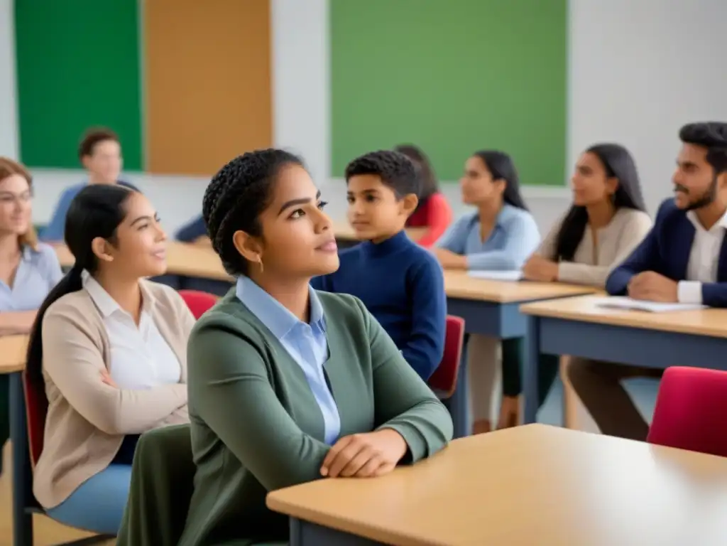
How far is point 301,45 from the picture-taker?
762 centimetres

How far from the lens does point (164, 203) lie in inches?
335

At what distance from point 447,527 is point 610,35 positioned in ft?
16.1

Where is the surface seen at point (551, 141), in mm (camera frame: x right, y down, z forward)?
(1026, -716, 6340)

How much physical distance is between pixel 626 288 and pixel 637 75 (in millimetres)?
2200

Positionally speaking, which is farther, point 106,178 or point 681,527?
point 106,178

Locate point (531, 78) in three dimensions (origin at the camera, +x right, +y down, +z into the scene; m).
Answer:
(0.92, -1.06, 6.34)

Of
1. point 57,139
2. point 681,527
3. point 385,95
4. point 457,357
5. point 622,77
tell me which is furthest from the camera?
point 57,139

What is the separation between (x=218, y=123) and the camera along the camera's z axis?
8.05 m

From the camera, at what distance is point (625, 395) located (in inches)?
164

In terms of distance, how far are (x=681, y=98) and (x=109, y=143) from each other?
122 inches

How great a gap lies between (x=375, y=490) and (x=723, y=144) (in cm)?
264

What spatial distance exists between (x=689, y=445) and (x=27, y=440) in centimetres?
169

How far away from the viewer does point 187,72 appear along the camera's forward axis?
26.9 feet

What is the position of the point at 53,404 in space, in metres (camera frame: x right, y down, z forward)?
(-0.71, 0.30, 2.67)

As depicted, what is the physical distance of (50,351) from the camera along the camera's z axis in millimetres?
2629

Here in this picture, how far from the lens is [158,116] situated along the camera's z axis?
27.7 feet

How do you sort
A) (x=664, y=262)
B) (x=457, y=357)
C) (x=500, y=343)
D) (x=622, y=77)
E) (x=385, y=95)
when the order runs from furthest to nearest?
(x=385, y=95), (x=622, y=77), (x=500, y=343), (x=664, y=262), (x=457, y=357)

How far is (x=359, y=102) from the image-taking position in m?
7.31

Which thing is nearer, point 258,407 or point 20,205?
point 258,407

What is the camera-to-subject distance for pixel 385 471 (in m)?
1.82

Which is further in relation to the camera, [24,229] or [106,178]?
[106,178]

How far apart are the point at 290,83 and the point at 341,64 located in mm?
454
